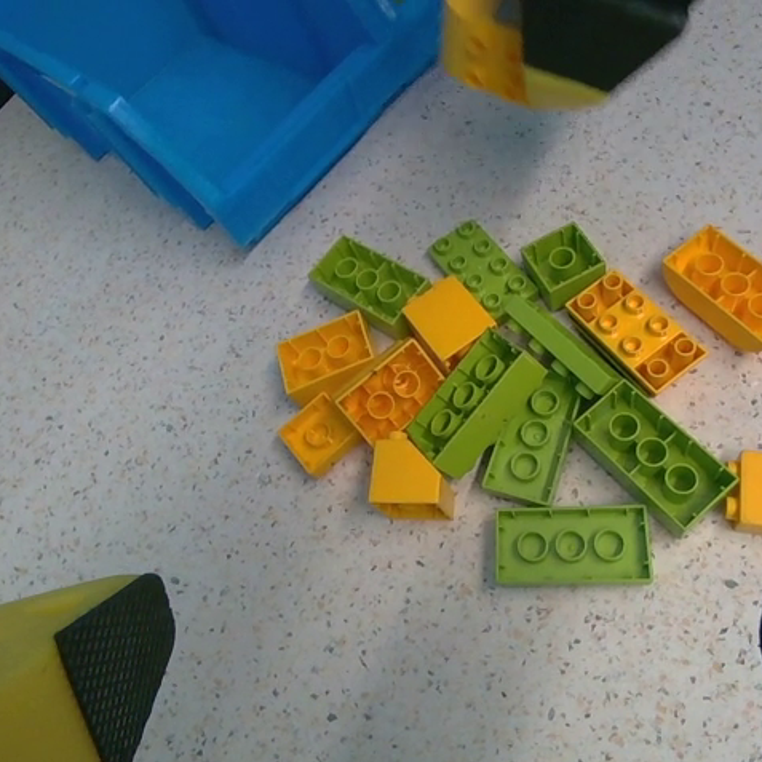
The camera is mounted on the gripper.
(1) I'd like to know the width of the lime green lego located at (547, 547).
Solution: 3.1 centimeters
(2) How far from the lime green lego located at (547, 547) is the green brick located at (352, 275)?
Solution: 17.4 centimeters
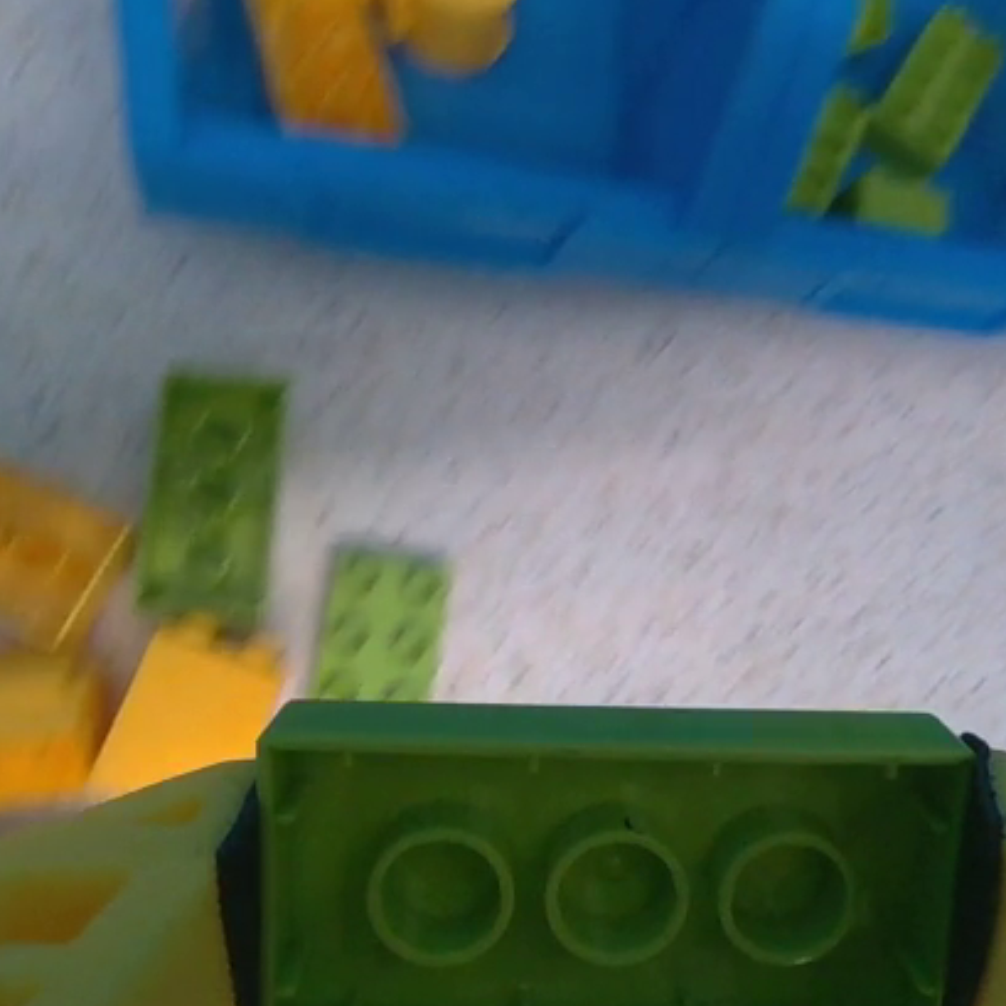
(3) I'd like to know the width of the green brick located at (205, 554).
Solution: 3.0 centimeters
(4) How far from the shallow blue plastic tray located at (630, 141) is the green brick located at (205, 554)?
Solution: 18.4 centimeters
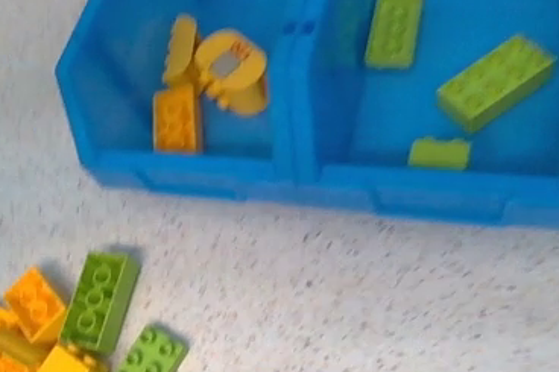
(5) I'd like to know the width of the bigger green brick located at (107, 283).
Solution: 3.8 centimeters
